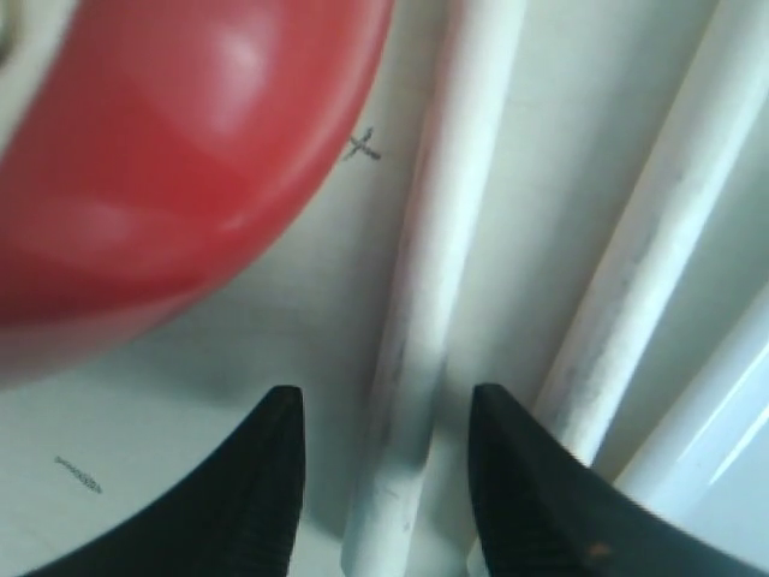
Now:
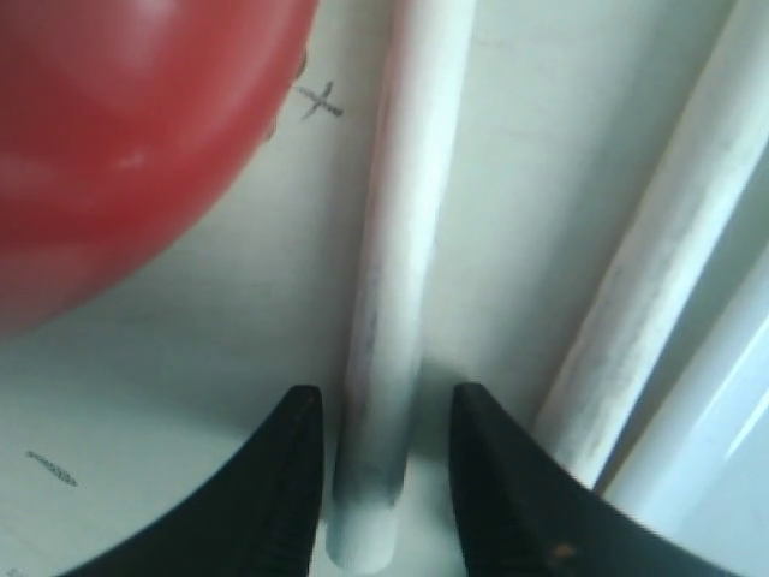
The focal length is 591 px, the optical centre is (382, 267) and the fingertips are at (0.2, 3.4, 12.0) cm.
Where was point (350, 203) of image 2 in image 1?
[380, 238]
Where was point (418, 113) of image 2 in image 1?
[453, 162]
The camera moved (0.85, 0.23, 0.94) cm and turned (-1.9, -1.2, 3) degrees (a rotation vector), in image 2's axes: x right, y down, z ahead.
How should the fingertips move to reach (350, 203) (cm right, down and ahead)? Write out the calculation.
Same point in image 1: (380, 238)
Lens distortion: small
Corrected for the turn = (380, 238) rotated by (1.9, 1.2, -3) degrees = (390, 218)
Parallax in x = 390 - 350 = 40 px
Pixels from centre = 390 - 382 = 8 px
Depth = (focal length × move right - pixels from centre × move ahead) / parallax = (591 × 0.85 - 8 × 0.94) / 40 = (502.35 - 7.52) / 40 = 494.83 / 40 = 12.4 cm
Right of the camera = (x - centre x) × depth / focal length = (350 - 382) × 12.4 / 591 = -0.7 cm
Down from the camera = (y - centre y) × depth / focal length = (203 - 267) × 12.4 / 591 = -1.3 cm
From the fingertips = (right, down, depth) - fingertips = (-0.7, -1.3, 12.4) - (0.2, 3.4, 12.0) = (-0.9, -4.7, 0.4) cm
Between the fingers? no
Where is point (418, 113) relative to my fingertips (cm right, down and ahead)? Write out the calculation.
Same point in image 1: (453, 162)
Lens distortion: small
Corrected for the turn = (453, 162) rotated by (1.9, 1.2, -3) degrees = (460, 137)
Parallax in x = 460 - 418 = 42 px
Pixels from centre = 460 - 382 = 78 px
Depth = (focal length × move right - pixels from centre × move ahead) / parallax = (591 × 0.85 - 78 × 0.94) / 42 = (502.35 - 73.32) / 42 = 429.03 / 42 = 10.2 cm
Right of the camera = (x - centre x) × depth / focal length = (418 - 382) × 10.2 / 591 = 0.6 cm
Down from the camera = (y - centre y) × depth / focal length = (113 - 267) × 10.2 / 591 = -2.7 cm
From the fingertips = (right, down, depth) - fingertips = (0.6, -2.7, 10.2) - (0.2, 3.4, 12.0) = (0.4, -6.1, -1.8) cm
Between the fingers? no
